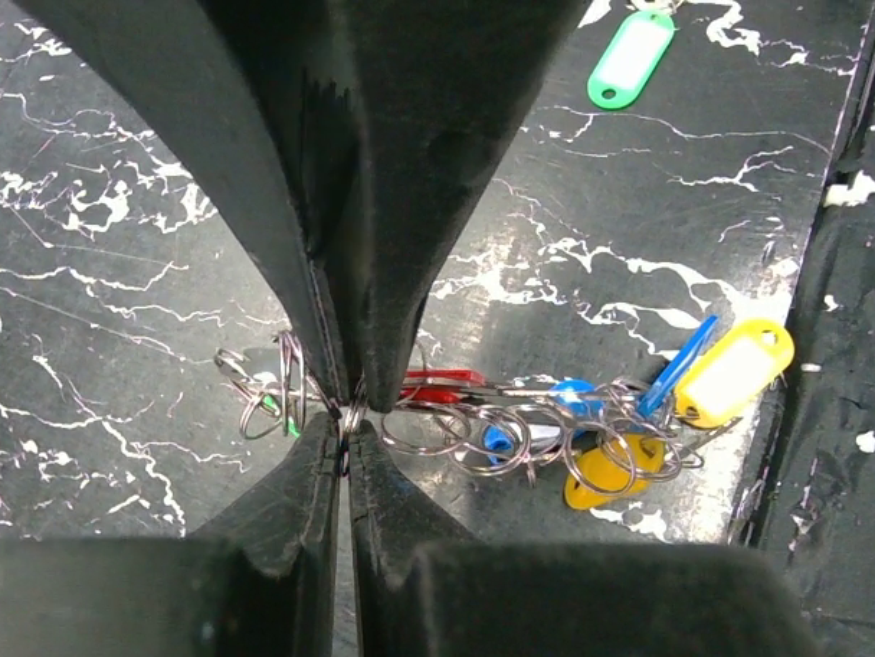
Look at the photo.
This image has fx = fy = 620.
Between the yellow tag located at x=747, y=359 and the green tag located at x=620, y=75, how far is it? Roughly is fine.

Approx. 132 millimetres.

Pick the nearer of the yellow tag located at x=747, y=359 and the green tag located at x=620, y=75.

The yellow tag.

